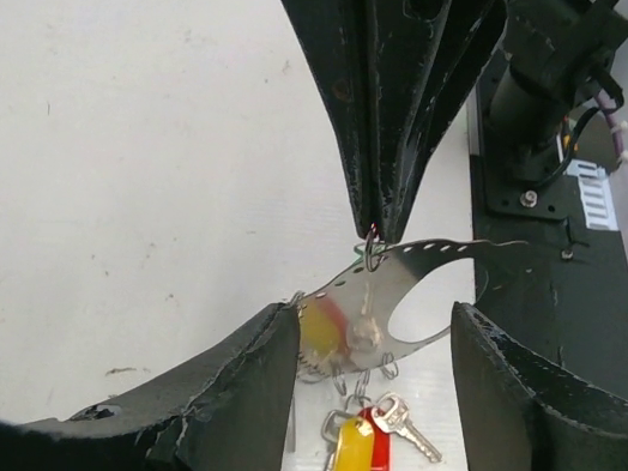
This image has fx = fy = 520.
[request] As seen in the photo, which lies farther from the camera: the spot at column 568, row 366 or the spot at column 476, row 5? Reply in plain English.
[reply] My answer is the spot at column 568, row 366.
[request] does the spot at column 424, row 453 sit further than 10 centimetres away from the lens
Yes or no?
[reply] Yes
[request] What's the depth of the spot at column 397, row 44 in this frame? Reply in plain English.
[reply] Approximately 11.8 centimetres.
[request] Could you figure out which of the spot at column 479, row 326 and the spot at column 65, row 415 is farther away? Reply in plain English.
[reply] The spot at column 65, row 415, by depth.
